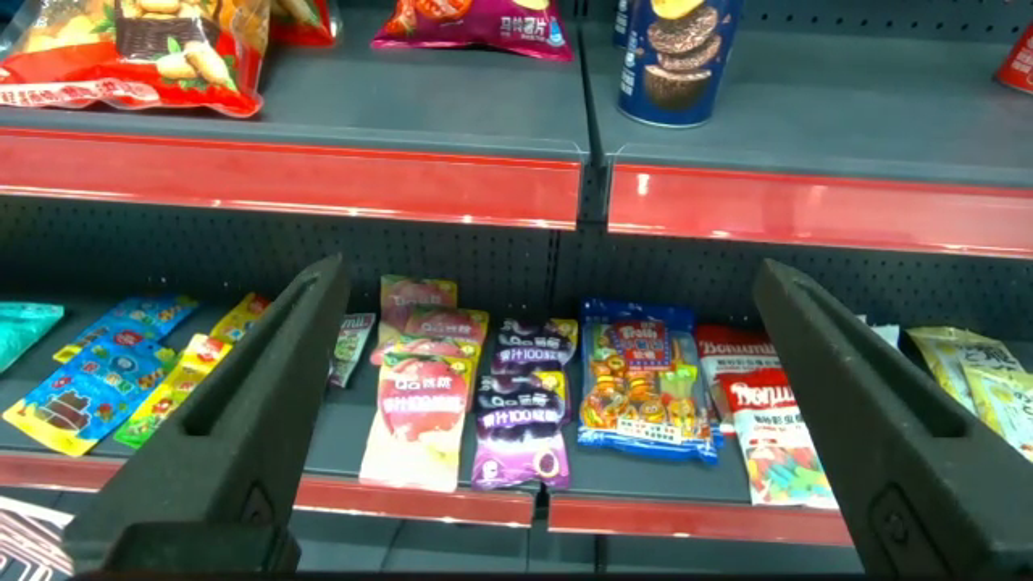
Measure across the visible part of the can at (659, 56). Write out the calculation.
Real size ≈ 6.2 cm
Edges: (624, 51), (723, 66)
Size in the image = √((723 − 624)² + (66 − 51)²) = 100 px
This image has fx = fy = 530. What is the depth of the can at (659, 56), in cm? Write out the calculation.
Depth = focal length × real size / size in the image = 530 × 6.2 / 100 = 32.9 cm
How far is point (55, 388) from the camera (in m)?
0.675
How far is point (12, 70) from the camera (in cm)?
32.4
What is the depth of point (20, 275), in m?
0.785
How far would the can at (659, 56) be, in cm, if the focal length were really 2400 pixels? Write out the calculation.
Depth = focal length × real size / size in the image = 2400 × 6.2 / 100 = 148.8 cm
